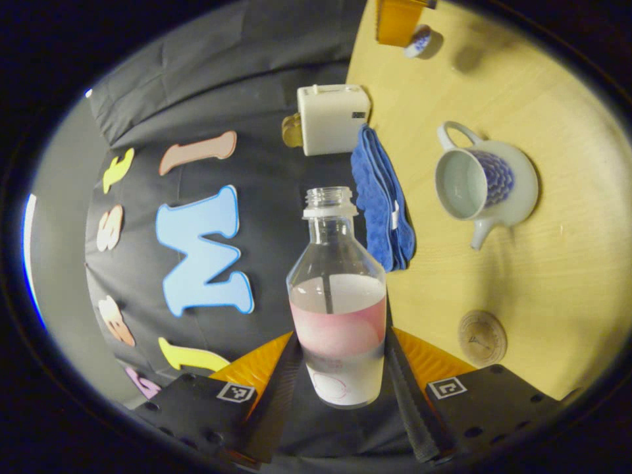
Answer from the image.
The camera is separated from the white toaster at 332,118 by 15.7 in.
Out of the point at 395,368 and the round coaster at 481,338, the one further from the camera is the round coaster at 481,338.
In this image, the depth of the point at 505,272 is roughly 6.1 in.
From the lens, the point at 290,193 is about 20.1 in away.
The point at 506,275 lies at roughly 6.0 in from the camera.
